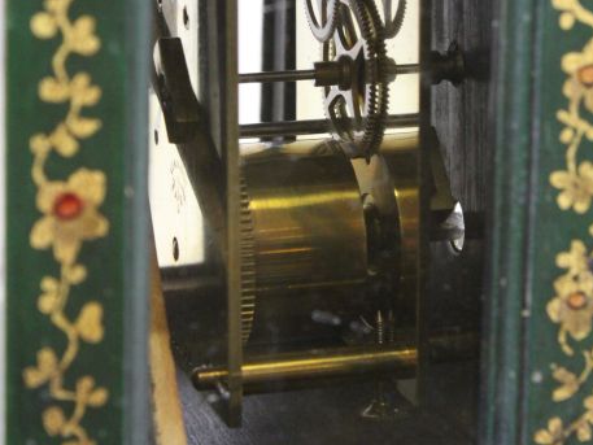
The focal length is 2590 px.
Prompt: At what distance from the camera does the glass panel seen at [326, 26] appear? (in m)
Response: 0.566m

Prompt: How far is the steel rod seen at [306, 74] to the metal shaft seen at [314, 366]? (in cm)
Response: 6.8cm

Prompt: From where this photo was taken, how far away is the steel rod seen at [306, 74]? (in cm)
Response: 55.7cm

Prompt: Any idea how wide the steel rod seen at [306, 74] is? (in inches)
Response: 0.1in

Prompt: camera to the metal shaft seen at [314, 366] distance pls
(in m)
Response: 0.521m

